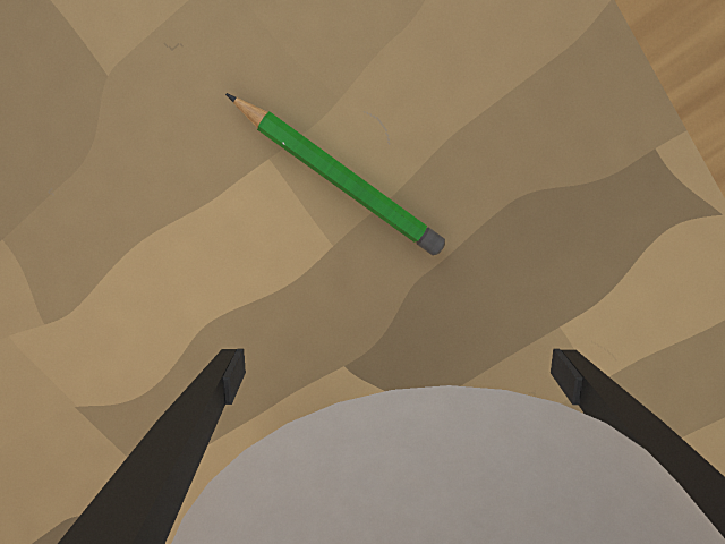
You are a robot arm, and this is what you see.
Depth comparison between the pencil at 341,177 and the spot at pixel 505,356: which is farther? the spot at pixel 505,356
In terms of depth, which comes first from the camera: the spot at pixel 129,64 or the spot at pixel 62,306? the spot at pixel 129,64
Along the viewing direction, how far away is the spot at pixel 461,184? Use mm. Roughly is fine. 182 mm
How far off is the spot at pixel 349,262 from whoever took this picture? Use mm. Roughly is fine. 192 mm
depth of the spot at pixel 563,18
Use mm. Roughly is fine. 165 mm
